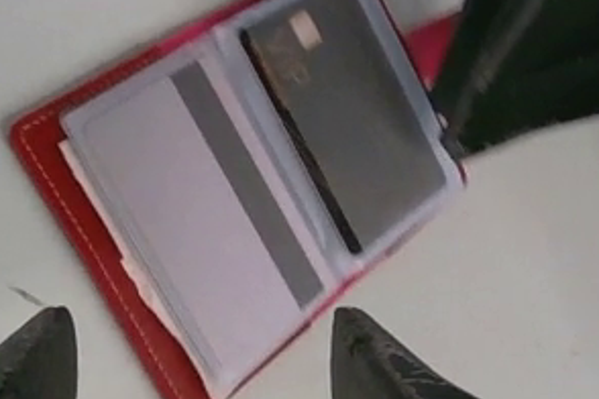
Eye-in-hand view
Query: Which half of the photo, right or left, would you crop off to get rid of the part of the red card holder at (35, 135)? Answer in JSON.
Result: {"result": "left"}
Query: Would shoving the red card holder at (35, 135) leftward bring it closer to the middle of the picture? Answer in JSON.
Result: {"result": "no"}
